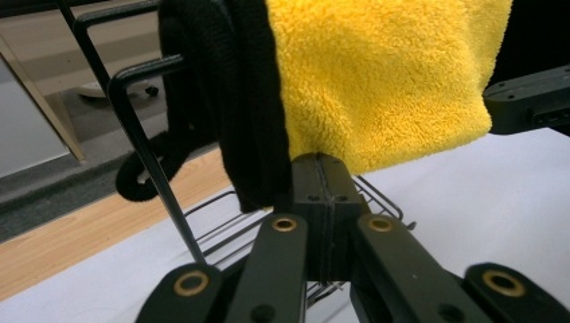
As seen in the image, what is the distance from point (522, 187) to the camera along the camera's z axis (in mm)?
392

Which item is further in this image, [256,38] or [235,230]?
[235,230]

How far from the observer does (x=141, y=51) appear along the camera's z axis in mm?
1207

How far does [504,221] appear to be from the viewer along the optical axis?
0.35 metres

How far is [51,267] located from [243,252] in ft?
0.72

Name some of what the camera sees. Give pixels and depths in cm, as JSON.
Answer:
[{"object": "black towel", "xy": [230, 101], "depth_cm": 9.6}]

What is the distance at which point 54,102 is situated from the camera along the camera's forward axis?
48.94 inches

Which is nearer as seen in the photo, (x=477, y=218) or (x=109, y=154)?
(x=477, y=218)

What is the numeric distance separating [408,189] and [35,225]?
1.29 m

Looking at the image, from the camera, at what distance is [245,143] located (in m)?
0.12

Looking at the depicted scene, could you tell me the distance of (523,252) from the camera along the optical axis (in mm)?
323

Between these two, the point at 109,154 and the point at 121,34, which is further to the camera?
the point at 109,154

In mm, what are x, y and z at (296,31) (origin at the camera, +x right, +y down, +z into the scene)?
(3, -39, 88)

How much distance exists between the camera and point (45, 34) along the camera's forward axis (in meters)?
0.99

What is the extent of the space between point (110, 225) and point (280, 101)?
0.37 meters

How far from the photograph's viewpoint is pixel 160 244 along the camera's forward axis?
0.33 m

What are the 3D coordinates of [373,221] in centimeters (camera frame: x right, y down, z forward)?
(2.1, 1.5, 7.2)

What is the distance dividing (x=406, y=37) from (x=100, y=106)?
1835mm
